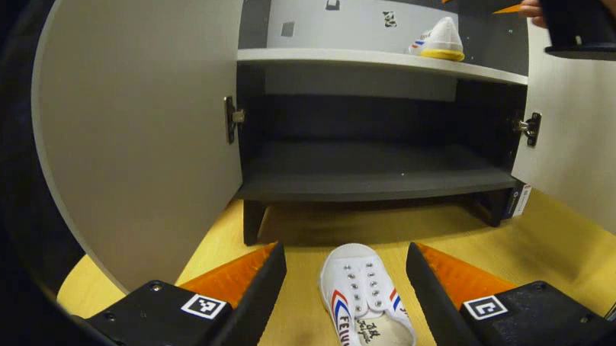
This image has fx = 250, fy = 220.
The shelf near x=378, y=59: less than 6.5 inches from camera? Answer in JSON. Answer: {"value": false}
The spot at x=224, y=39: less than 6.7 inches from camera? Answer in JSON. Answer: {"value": false}
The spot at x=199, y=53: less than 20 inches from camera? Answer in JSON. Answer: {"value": true}
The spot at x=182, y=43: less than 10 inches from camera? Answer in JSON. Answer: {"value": true}
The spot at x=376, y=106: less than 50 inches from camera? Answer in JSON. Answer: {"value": true}
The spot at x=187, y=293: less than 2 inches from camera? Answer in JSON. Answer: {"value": false}
